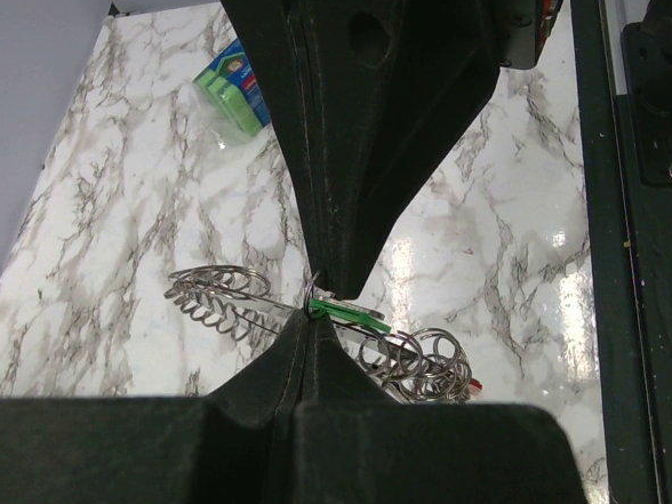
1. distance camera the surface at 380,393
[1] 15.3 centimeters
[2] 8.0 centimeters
2
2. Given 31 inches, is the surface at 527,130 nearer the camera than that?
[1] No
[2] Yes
2
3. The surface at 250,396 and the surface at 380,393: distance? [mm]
23 millimeters
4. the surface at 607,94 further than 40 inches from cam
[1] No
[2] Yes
1
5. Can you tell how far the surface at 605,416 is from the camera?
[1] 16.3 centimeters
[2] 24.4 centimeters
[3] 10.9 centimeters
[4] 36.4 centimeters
4
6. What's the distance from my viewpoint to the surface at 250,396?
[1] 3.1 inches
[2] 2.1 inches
1
